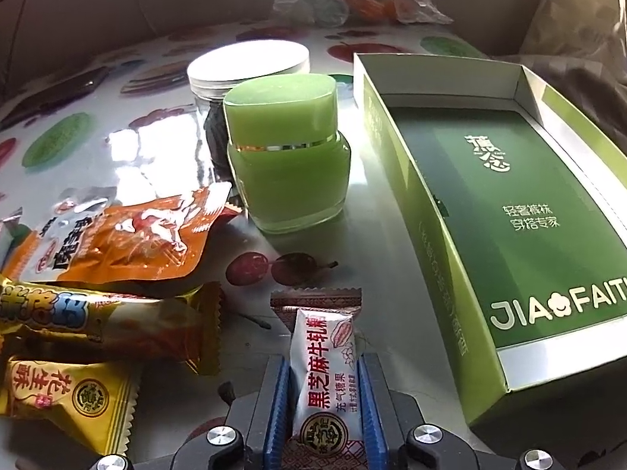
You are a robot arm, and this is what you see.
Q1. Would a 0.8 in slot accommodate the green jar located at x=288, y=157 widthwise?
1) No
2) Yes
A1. 1

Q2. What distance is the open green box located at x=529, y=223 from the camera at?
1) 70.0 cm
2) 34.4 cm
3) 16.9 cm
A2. 3

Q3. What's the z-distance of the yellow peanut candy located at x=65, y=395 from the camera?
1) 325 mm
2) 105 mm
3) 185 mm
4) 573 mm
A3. 2

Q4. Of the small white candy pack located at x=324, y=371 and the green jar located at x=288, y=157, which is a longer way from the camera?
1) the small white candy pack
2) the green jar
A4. 2

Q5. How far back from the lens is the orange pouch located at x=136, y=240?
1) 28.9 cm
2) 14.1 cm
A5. 2

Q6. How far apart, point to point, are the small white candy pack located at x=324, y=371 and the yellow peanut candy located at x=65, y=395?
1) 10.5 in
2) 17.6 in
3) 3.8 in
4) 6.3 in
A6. 3

